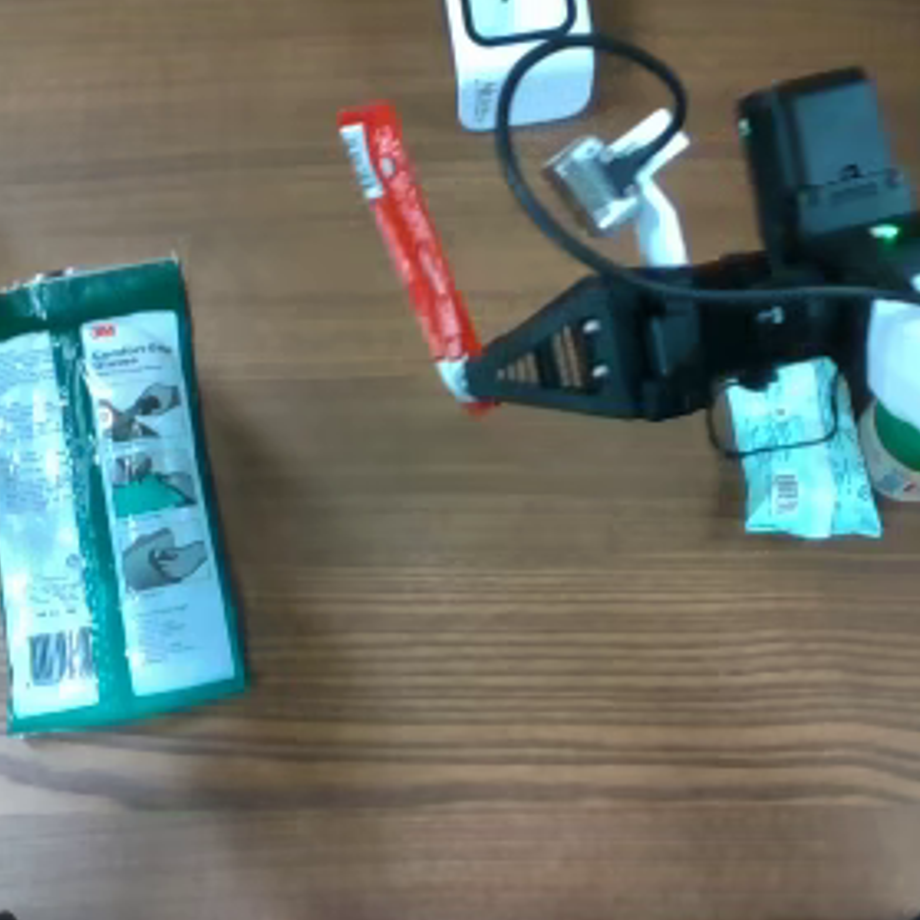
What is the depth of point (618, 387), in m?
0.688
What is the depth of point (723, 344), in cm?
68.5
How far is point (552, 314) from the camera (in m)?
0.689
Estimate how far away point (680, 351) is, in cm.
68.8
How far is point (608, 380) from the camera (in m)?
0.693
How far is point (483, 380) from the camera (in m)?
0.699
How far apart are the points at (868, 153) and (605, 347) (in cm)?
14.4
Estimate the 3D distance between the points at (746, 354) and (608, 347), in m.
0.063
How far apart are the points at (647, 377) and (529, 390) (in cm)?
5.5
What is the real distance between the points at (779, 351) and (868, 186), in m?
0.082
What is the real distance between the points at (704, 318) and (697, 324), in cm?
0.4
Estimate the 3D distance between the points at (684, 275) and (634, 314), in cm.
3.5
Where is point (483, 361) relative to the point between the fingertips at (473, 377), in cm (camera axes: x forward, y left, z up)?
-0.6, -0.4, 0.7
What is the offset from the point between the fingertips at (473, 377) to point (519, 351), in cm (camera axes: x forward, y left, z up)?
-0.8, -2.1, 1.2
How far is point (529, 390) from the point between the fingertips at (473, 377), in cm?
2.7
